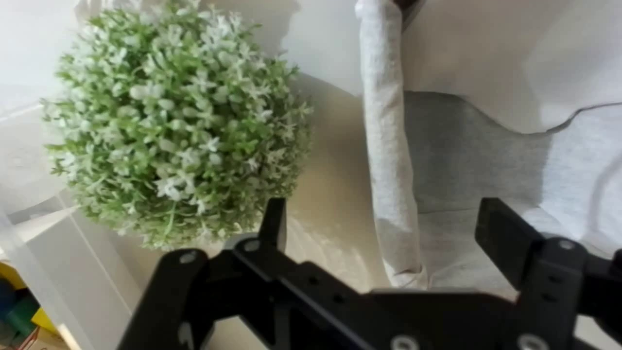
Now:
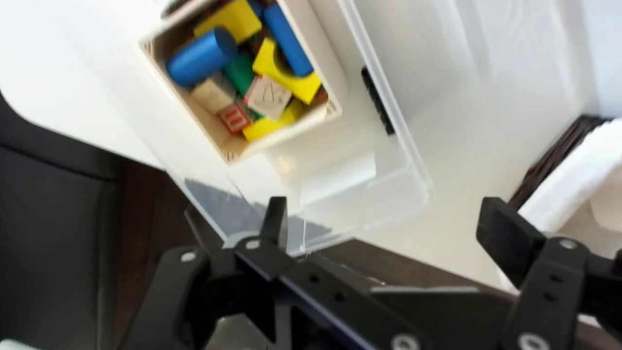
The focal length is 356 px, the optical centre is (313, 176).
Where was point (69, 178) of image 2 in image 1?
out of view
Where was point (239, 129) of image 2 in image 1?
out of view
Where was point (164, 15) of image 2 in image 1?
out of view
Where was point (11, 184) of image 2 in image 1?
out of view
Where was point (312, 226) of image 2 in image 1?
out of view
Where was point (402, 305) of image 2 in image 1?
on the gripper
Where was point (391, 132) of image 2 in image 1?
out of view
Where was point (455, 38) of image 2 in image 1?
hidden
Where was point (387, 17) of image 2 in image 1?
hidden
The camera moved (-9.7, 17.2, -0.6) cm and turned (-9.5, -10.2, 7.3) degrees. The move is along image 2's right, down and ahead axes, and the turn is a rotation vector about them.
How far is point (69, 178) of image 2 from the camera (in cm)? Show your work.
Same point in image 1: out of view, so can't triangulate
Depth ≈ 88.1 cm
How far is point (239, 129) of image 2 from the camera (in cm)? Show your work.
Same point in image 1: out of view, so can't triangulate
Depth ≈ 35.9 cm
